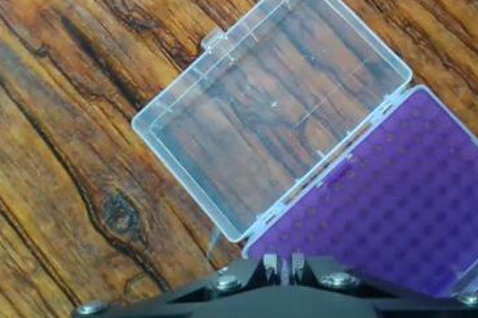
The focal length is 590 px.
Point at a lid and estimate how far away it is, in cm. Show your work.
Position in the image: (292, 76)
Endpoints: (184, 185), (354, 13)
Apparent size = sqrt((354 - 184)^2 + (185 - 13)^2) = 242 px
Actual size: about 13.6 cm
Distance from the camera = focal length * actual size / apparent size = 590 * 13.6 / 242 = 33.2 cm
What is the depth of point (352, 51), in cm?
33.5
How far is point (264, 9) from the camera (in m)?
0.332
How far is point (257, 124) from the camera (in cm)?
33.4
